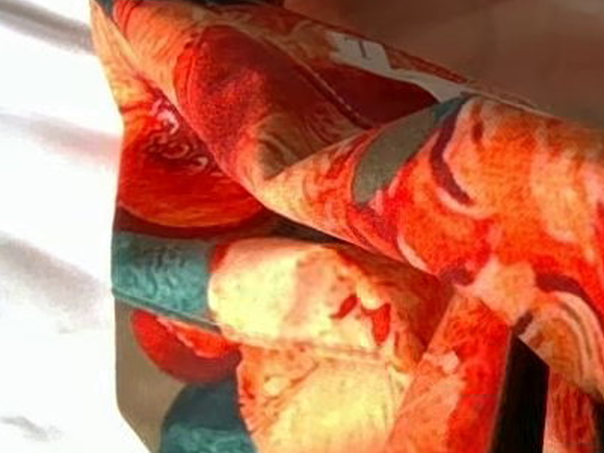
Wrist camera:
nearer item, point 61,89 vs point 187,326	point 187,326
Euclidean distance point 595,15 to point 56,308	16.0cm
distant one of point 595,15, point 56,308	point 56,308
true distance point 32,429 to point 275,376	9.0cm
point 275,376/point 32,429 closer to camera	point 275,376
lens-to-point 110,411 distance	26.4cm
